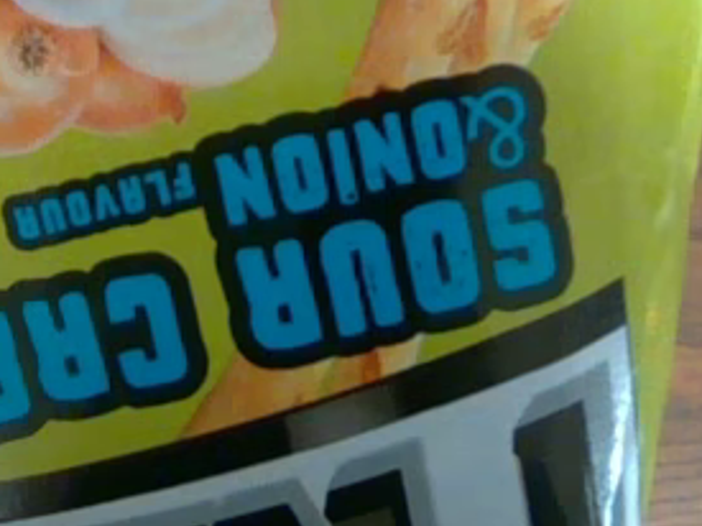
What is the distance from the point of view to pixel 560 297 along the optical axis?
2.42 inches

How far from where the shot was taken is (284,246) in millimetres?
57

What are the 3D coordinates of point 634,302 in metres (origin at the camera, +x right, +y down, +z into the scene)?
(0.020, 0.003, 0.064)

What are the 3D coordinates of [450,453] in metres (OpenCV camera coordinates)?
(0.007, 0.013, 0.059)

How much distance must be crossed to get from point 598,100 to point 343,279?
23 mm

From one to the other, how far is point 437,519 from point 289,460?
11mm

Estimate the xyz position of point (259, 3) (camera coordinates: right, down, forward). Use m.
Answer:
(-0.007, -0.018, 0.058)

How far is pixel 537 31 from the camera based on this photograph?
0.06 m

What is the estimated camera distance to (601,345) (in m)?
0.06

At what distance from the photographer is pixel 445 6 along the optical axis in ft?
0.20

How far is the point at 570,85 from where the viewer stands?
6.2 cm

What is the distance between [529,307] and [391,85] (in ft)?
0.06

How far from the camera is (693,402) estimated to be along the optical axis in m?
0.23

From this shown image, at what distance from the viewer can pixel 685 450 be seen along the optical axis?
0.23 m

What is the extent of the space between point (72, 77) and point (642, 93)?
0.04m

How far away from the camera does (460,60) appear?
6.0 cm

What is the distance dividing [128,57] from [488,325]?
31mm
